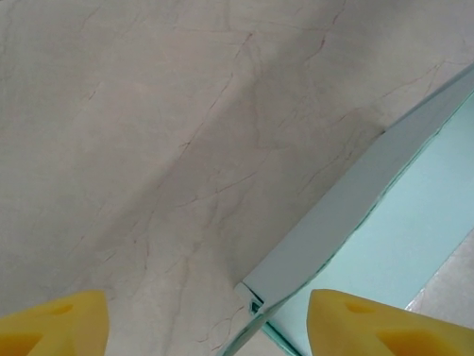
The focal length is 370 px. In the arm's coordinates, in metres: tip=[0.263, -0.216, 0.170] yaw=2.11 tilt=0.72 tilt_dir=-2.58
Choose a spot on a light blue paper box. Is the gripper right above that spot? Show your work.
Light blue paper box: at (376, 238)
Spot straight below the gripper: (210, 284)
Offset right in the picture ≈ 0.065 m
Offset up in the picture ≈ 0.021 m
Picture right, in the arm's axes = (cos(yaw), sin(yaw)) = (cos(2.11), sin(2.11)) = (-0.513, 0.858)
Picture up, in the arm's axes = (-sin(yaw), cos(yaw)) = (-0.858, -0.513)
Move = offset right × picture right + offset up × picture up = 0.065 × (-0.513, 0.858) + 0.021 × (-0.858, -0.513) = (-0.051, 0.045) m
Target = tip + move = (0.263, -0.216) + (-0.051, 0.045) = (0.212, -0.171) m
Length of the move = √((-0.051)² + 0.045²) = 0.068 m
Lined up (within 0.02 m)? 0.068 ≥ 0.02, so no
